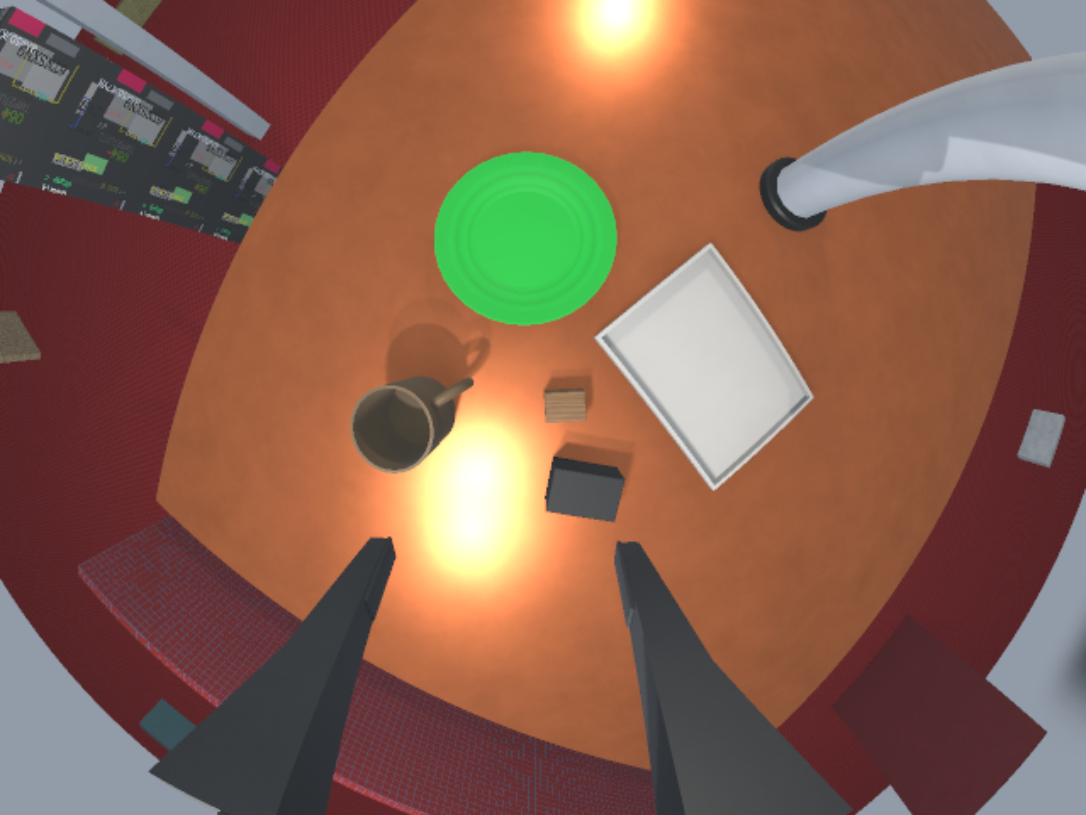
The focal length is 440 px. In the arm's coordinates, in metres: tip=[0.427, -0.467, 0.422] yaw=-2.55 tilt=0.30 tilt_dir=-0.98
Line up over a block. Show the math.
Block: at (564, 404)
Spot straight below the gripper: (527, 404)
Offset right in the image ≈ 0.037 m
Offset up in the image ≈ 0.003 m
Image right, in the arm's axes = (cos(yaw), sin(yaw)) = (cos(-2.55), sin(-2.55)) = (-0.830, -0.558)
Image up, in the arm's axes = (-sin(yaw), cos(yaw)) = (0.558, -0.830)
Move = offset right × image right + offset up × image up = 0.037 × (-0.830, -0.558) + 0.003 × (0.558, -0.830) = (-0.029, -0.023) m
Goal = tip + move = (0.427, -0.467) + (-0.029, -0.023) = (0.398, -0.490) m
Distance to move = √((-0.029)² + (-0.023)²) = 0.037 m
Lined up to begin with (within 0.02 m)? 0.037 ≥ 0.02, so no
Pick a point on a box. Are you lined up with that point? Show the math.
Box: at (584, 489)
Spot straight below the gripper: (527, 404)
Offset right in the image ≈ 0.056 m
Offset up in the image ≈ -0.078 m
Image right, in the arm's axes = (cos(yaw), sin(yaw)) = (cos(-2.55), sin(-2.55)) = (-0.830, -0.558)
Image up, in the arm's axes = (-sin(yaw), cos(yaw)) = (0.558, -0.830)
Move = offset right × image right + offset up × image up = 0.056 × (-0.830, -0.558) + (-0.078) × (0.558, -0.830) = (-0.090, 0.033) m
Goal = tip + move = (0.427, -0.467) + (-0.090, 0.033) = (0.337, -0.434) m
Distance to move = √((-0.090)² + 0.033²) = 0.096 m
Lined up (within 0.02 m)? 0.096 ≥ 0.02, so no
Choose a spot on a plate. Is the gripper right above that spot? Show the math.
Plate: at (525, 238)
Spot straight below the gripper: (527, 404)
Offset right in the image ≈ -0.002 m
Offset up in the image ≈ 0.171 m
Image right, in the arm's axes = (cos(yaw), sin(yaw)) = (cos(-2.55), sin(-2.55)) = (-0.830, -0.558)
Image up, in the arm's axes = (-sin(yaw), cos(yaw)) = (0.558, -0.830)
Move = offset right × image right + offset up × image up = -0.002 × (-0.830, -0.558) + 0.171 × (0.558, -0.830) = (0.097, -0.141) m
Goal = tip + move = (0.427, -0.467) + (0.097, -0.141) = (0.524, -0.608) m
Distance to move = √(0.097² + (-0.141)²) = 0.171 m
Lined up (within 0.02 m)? 0.171 ≥ 0.02, so no
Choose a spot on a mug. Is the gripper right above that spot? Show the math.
Mug: at (403, 421)
Spot straight below the gripper: (527, 404)
Offset right in the image ≈ -0.132 m
Offset up in the image ≈ -0.019 m
Image right, in the arm's axes = (cos(yaw), sin(yaw)) = (cos(-2.55), sin(-2.55)) = (-0.830, -0.558)
Image up, in the arm's axes = (-sin(yaw), cos(yaw)) = (0.558, -0.830)
Move = offset right × image right + offset up × image up = -0.132 × (-0.830, -0.558) + (-0.019) × (0.558, -0.830) = (0.099, 0.089) m
Goal = tip + move = (0.427, -0.467) + (0.099, 0.089) = (0.526, -0.378) m
Distance to move = √(0.099² + 0.089²) = 0.133 m
Lined up (within 0.02 m)? 0.133 ≥ 0.02, so no
